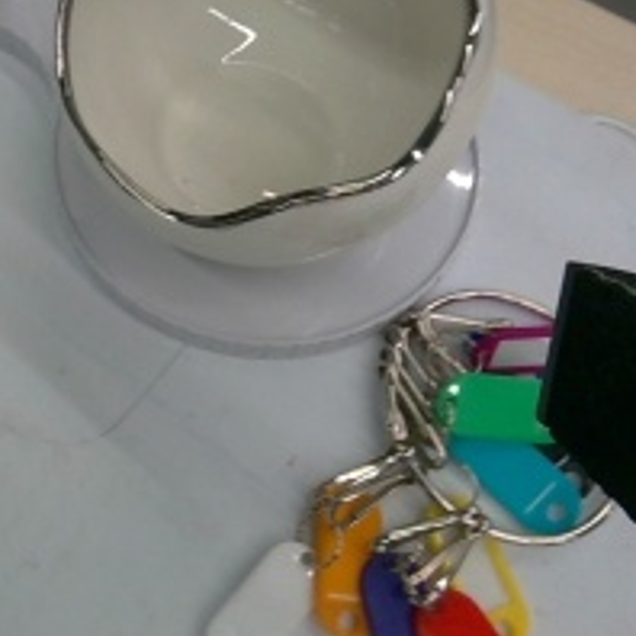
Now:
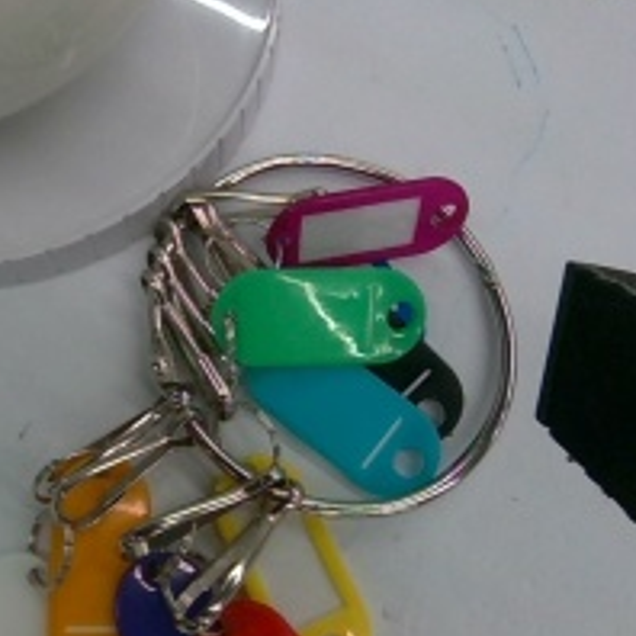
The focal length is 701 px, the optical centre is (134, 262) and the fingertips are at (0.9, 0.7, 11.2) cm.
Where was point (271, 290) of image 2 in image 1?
[479, 385]
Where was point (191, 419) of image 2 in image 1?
[414, 466]
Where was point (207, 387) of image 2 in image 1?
[427, 445]
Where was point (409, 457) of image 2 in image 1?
[557, 509]
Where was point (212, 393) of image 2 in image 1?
[429, 450]
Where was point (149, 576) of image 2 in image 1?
[387, 565]
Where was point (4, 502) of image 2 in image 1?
[279, 507]
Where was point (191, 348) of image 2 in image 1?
[417, 417]
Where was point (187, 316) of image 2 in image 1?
[412, 395]
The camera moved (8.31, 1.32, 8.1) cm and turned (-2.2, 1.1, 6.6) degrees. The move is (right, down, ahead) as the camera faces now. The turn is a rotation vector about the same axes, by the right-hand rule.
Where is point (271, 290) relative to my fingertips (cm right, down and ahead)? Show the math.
In image 1: (479, 385)
Lens distortion: small
Without the rotation = (479, 385) rotated by (2.2, -1.1, -6.6) degrees = (471, 317)
Shift in x = 471 - 271 = 200 px
Pixels from centre = 471 - 134 = 337 px
Depth = (focal length * move right - pixels from centre * move ahead) / shift = (701 * 8.31 - 337 * 8.1) / 200 = (5825.31 - 2729.7) / 200 = 3095.61 / 200 = 15.5 cm
Right of the camera = (x - centre x) * depth / focal length = (271 - 134) * 15.5 / 701 = 3.0 cm
Down from the camera = (y - centre y) * depth / focal length = (290 - 262) * 15.5 / 701 = 0.6 cm
From the fingertips = (right, down, depth) - fingertips = (3.0, 0.6, 15.5) - (0.9, 0.7, 11.2) = (2.1, -0.1, 4.3) cm
Between the fingers? no
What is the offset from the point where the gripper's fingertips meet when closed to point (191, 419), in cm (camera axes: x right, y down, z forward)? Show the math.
In image 1: (414, 466)
Lens distortion: small
Without the rotation = (414, 466) rotated by (2.2, -1.1, -6.6) degrees = (416, 404)
Shift in x = 416 - 191 = 225 px
Pixels from centre = 416 - 134 = 282 px
Depth = (focal length * move right - pixels from centre * move ahead) / shift = (701 * 8.31 - 282 * 8.1) / 225 = (5825.31 - 2284.2) / 225 = 3541.11 / 225 = 15.7 cm
Right of the camera = (x - centre x) * depth / focal length = (191 - 134) * 15.7 / 701 = 1.3 cm
Down from the camera = (y - centre y) * depth / focal length = (419 - 262) * 15.7 / 701 = 3.5 cm
From the fingertips = (right, down, depth) - fingertips = (1.3, 3.5, 15.7) - (0.9, 0.7, 11.2) = (0.4, 2.8, 4.5) cm
Between the fingers? no
